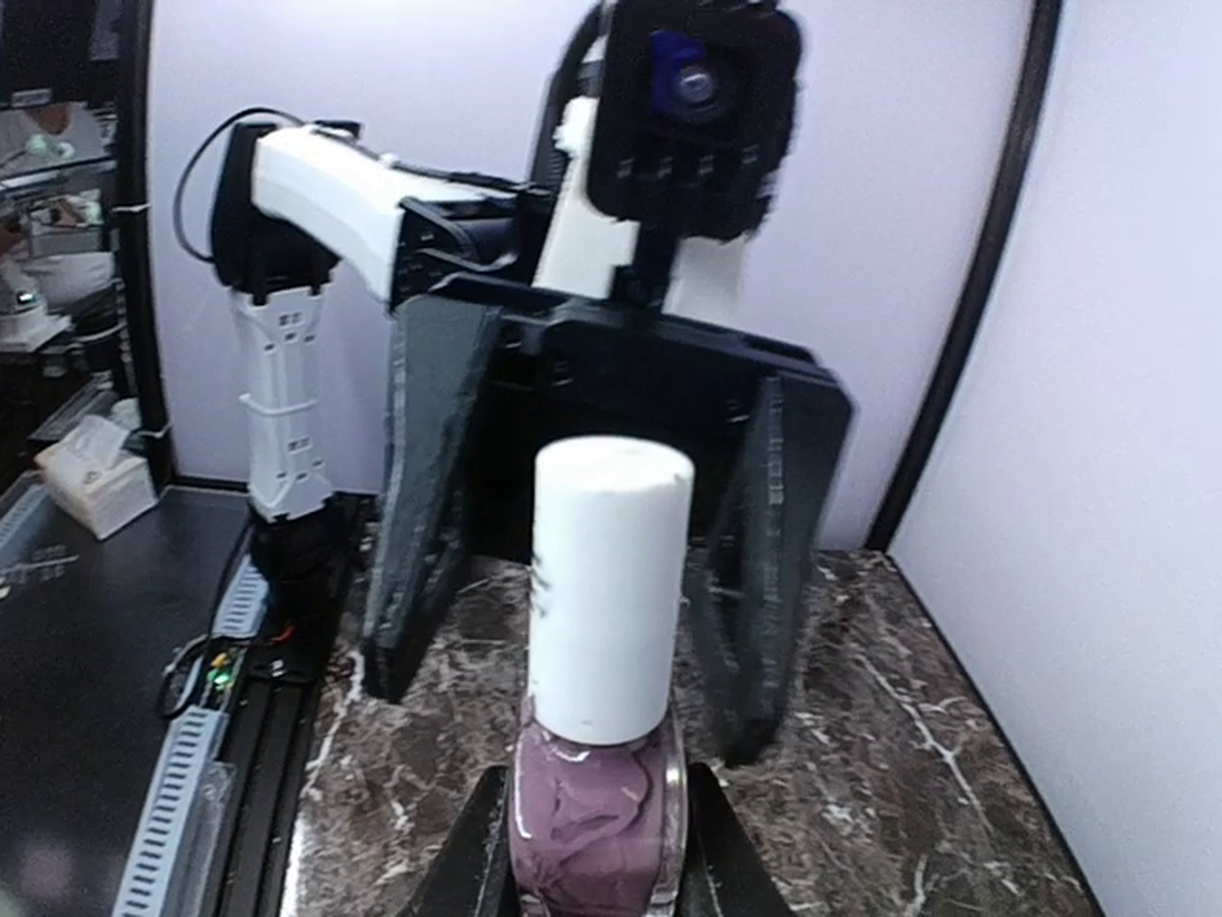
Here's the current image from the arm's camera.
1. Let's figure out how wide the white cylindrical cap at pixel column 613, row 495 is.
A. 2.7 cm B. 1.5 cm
B
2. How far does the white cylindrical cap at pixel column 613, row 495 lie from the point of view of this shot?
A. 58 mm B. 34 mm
A
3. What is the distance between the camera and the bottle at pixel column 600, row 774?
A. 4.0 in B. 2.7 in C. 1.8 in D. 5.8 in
B
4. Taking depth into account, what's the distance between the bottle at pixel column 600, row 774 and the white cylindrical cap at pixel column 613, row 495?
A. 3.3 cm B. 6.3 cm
A
